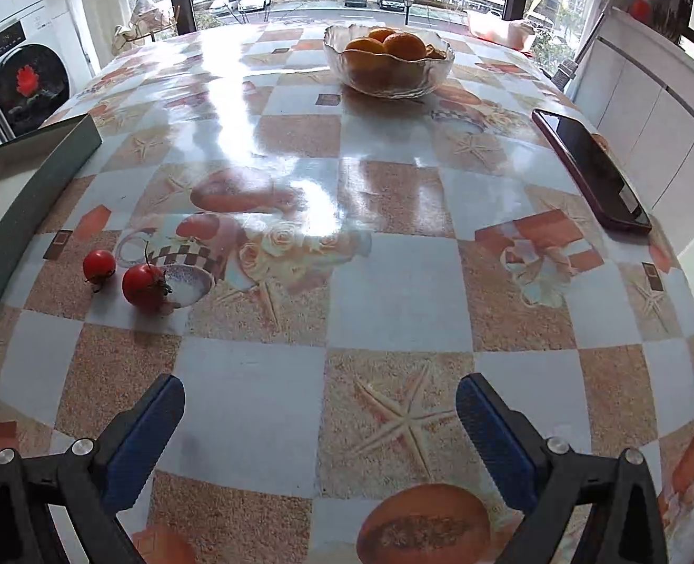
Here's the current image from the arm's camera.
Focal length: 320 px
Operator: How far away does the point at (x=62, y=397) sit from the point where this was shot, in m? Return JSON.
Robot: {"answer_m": 0.107}
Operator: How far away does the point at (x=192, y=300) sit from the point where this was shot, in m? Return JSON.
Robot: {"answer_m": 0.142}
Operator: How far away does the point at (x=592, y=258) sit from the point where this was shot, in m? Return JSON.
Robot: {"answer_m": 0.172}
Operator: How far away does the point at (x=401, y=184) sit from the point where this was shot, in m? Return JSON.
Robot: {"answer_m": 0.192}
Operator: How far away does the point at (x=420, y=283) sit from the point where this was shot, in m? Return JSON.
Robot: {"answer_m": 0.154}
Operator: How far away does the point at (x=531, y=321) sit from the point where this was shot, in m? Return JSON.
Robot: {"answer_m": 0.145}
